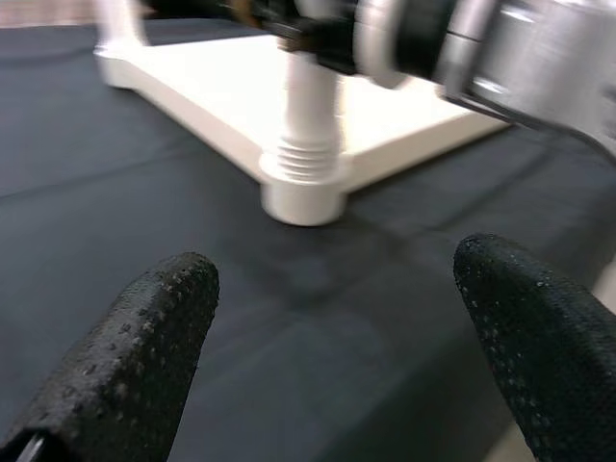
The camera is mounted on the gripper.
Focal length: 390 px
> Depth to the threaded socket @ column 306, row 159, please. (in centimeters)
around 24.8 cm
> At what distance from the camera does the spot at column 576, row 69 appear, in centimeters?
around 13.0 cm
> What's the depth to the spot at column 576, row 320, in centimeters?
around 6.5 cm
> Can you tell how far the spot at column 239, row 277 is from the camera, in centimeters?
around 23.1 cm
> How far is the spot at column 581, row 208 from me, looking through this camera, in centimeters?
around 32.2 cm
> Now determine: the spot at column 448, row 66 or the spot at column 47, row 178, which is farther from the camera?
the spot at column 47, row 178
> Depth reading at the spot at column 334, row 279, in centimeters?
around 23.6 cm
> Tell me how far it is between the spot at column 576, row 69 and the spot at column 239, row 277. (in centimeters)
around 18.4 cm
